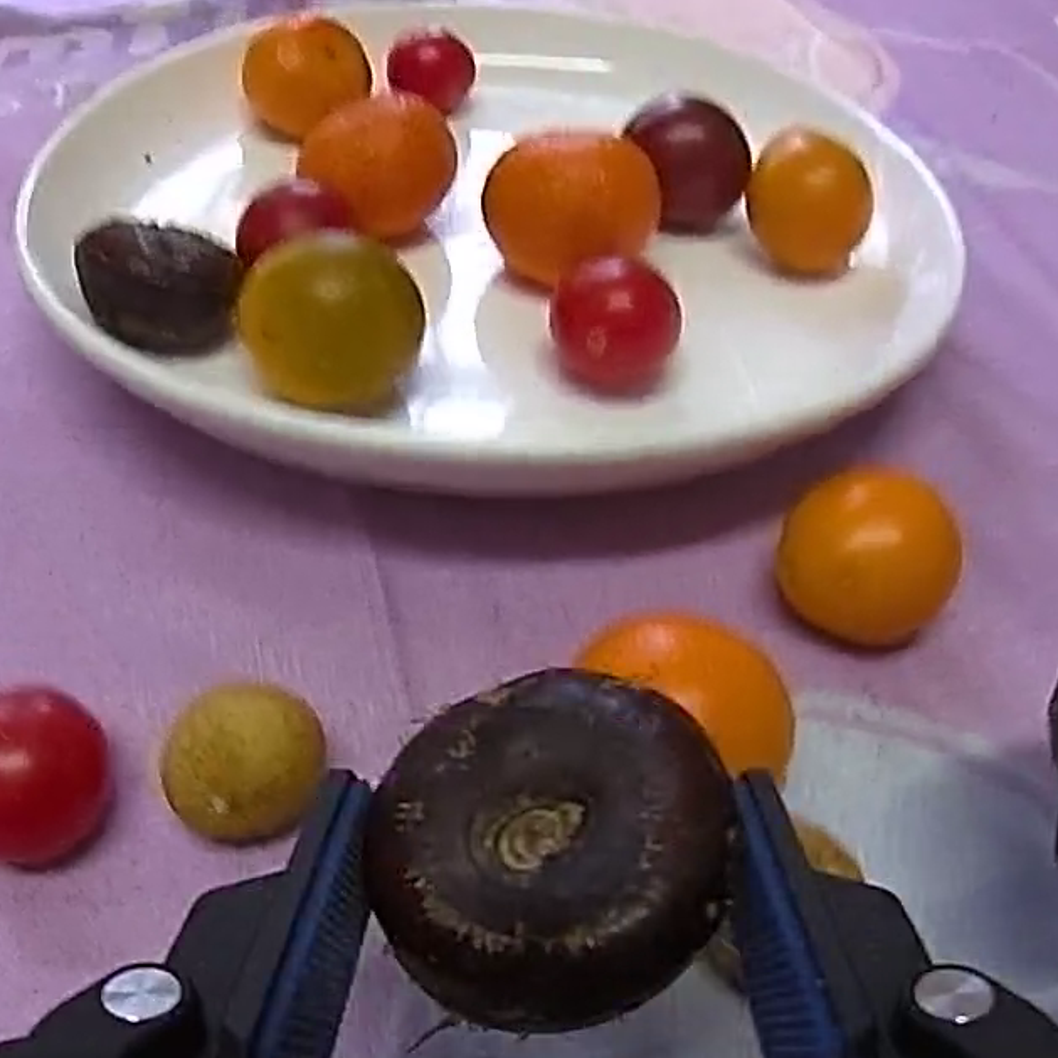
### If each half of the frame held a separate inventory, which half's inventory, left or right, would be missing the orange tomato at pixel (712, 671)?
left

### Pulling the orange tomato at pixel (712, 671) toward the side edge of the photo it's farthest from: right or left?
left

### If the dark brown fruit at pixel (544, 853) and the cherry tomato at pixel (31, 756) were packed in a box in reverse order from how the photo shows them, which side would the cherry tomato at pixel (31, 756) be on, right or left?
right

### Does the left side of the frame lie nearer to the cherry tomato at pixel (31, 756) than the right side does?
yes

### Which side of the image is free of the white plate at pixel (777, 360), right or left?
left

